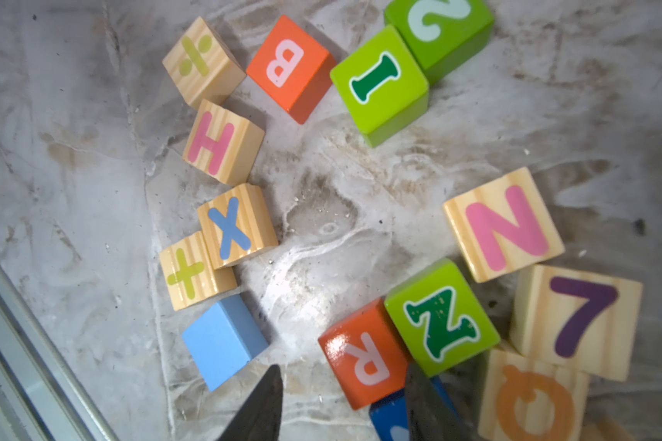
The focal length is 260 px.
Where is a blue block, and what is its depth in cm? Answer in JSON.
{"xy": [224, 340], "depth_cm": 12.0}
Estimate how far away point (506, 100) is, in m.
0.103
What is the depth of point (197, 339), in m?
0.124
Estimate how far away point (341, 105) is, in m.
0.121
